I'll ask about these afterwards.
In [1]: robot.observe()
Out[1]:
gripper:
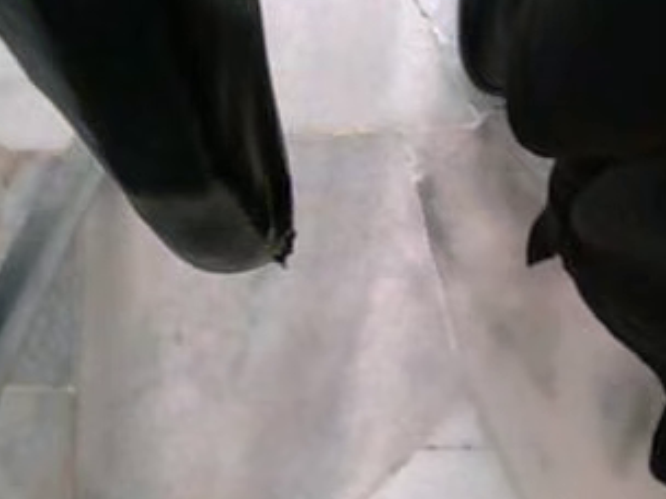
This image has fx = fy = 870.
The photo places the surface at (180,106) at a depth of 6.8 centimeters.
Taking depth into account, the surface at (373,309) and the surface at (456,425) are 10.8 centimeters apart.
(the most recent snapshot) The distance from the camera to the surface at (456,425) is 64.9 centimeters.
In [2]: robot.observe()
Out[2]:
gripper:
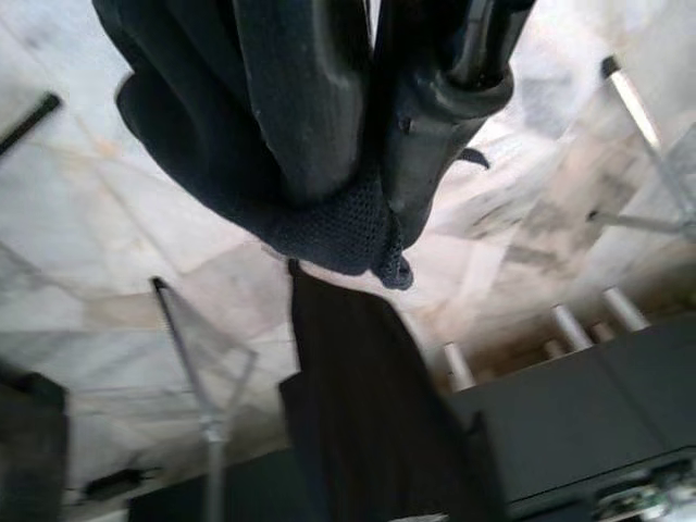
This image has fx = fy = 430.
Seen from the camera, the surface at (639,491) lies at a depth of 113.1 centimeters.
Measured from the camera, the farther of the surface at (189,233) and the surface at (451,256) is the surface at (451,256).
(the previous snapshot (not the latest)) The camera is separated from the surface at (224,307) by 66.6 centimeters.
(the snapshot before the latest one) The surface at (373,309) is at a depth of 65.3 centimeters.
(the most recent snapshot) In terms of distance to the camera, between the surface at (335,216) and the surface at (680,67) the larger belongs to the surface at (680,67).
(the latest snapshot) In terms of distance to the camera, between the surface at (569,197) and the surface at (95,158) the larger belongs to the surface at (569,197).
